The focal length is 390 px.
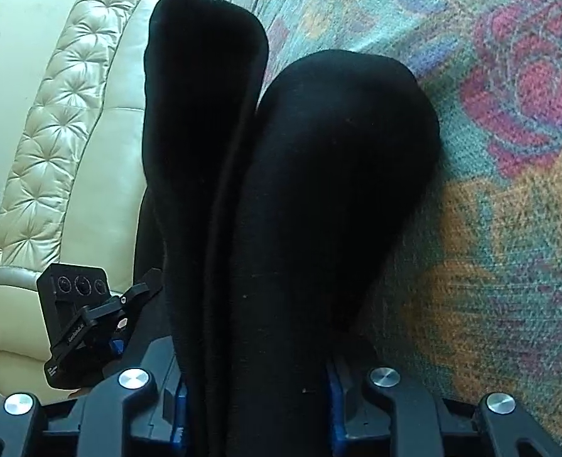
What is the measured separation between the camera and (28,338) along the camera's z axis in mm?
990

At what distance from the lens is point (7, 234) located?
113.6cm

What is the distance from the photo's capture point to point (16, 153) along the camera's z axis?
4.073 feet

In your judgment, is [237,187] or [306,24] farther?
[306,24]

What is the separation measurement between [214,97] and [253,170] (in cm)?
2.2

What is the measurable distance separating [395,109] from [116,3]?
1.738 metres

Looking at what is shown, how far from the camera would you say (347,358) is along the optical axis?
0.309 ft

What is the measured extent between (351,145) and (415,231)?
3.7cm

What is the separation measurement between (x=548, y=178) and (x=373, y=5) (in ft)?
0.426

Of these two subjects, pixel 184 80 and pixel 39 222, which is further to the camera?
pixel 39 222

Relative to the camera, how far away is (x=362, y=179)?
0.110 metres

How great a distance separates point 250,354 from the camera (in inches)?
3.43

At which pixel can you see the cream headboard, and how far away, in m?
(63, 128), 1.257 m

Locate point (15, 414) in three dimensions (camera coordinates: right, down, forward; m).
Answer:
(-0.055, 0.040, 0.060)

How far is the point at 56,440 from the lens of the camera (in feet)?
0.206

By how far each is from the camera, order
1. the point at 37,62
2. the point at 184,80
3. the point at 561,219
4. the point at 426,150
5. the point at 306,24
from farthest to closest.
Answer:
the point at 37,62 → the point at 306,24 → the point at 426,150 → the point at 184,80 → the point at 561,219

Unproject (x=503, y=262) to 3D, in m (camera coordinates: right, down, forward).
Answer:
(0.055, 0.009, 0.084)

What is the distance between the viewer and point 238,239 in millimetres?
94
